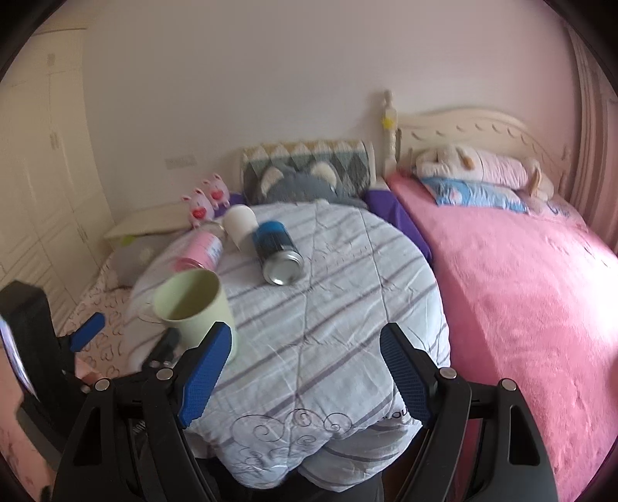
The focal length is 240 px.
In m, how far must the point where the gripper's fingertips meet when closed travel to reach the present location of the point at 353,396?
0.142

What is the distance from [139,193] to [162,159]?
1.276 feet

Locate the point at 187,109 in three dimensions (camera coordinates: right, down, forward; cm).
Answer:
(-73.5, -97.4, 113.5)

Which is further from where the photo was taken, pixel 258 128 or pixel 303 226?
pixel 258 128

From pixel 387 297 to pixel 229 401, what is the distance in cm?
24.8

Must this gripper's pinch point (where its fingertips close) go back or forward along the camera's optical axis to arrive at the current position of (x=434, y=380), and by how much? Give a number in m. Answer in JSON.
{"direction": "back", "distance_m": 0.063}

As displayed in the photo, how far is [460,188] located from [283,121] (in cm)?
101.2

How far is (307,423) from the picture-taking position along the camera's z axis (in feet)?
0.662

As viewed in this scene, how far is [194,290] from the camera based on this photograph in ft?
0.818

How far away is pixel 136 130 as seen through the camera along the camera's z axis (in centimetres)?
119.7

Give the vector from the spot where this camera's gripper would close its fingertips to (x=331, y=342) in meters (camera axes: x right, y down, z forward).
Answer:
(0.031, 0.057, 0.146)

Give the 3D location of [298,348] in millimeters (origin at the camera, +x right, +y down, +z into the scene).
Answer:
(-7, 101, 272)

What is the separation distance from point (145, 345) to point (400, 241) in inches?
19.16

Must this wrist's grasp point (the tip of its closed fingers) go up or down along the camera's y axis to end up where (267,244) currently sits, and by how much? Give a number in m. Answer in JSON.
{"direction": "up", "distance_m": 0.068}

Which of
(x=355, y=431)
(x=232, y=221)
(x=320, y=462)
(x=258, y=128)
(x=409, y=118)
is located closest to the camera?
(x=355, y=431)

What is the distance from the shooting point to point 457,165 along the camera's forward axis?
95.1 centimetres

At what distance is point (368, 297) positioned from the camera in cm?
33.1

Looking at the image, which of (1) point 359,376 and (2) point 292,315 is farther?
(2) point 292,315

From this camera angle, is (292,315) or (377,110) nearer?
(292,315)

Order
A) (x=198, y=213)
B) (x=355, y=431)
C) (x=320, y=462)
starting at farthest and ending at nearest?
(x=198, y=213), (x=320, y=462), (x=355, y=431)

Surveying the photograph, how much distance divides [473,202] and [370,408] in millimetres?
1128

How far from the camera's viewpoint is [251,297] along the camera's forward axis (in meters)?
0.353

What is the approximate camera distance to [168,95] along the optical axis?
41.97 inches

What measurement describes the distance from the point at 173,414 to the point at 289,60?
1.467 metres

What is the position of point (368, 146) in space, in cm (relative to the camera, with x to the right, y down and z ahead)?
(34.2, -62.8, 113.6)

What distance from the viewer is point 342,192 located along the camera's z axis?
1102 millimetres

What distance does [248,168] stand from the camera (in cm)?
117.0
